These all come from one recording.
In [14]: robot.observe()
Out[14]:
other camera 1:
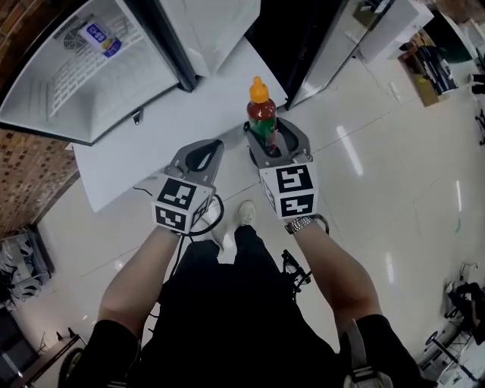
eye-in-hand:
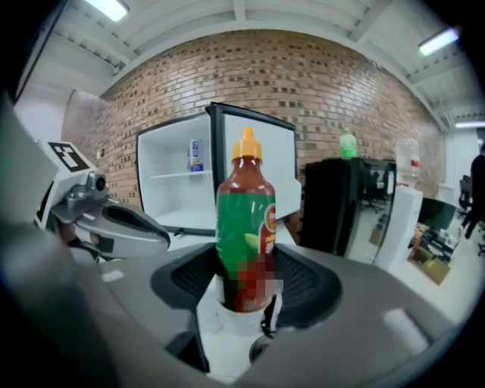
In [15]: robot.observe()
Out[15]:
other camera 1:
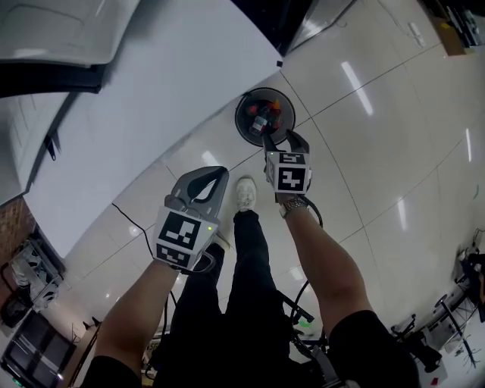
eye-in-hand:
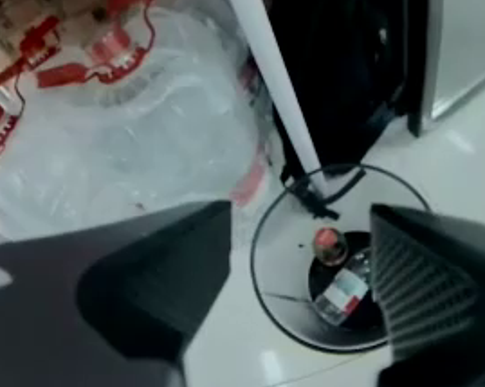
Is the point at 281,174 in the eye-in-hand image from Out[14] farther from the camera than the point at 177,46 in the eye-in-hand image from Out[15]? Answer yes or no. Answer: yes
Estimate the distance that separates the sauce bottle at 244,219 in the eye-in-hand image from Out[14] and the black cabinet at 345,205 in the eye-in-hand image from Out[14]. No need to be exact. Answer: 0.51 m
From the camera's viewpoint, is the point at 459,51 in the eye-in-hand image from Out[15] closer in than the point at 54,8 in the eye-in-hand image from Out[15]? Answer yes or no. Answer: yes
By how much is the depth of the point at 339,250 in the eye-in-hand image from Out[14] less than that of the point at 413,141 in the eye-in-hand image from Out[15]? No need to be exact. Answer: 0.21 m
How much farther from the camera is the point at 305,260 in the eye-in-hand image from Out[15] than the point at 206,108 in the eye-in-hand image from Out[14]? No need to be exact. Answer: 0.29 m
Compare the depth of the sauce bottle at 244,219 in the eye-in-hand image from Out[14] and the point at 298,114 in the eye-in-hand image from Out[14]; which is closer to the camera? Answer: the sauce bottle at 244,219 in the eye-in-hand image from Out[14]
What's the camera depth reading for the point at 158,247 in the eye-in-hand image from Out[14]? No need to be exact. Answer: 0.10 m
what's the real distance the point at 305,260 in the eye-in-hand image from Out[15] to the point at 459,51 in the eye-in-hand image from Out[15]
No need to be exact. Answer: 0.55 m
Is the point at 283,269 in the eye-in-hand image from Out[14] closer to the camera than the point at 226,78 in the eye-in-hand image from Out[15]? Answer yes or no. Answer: yes
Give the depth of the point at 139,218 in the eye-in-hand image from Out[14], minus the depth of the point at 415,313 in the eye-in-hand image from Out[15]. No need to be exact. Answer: 0.02 m
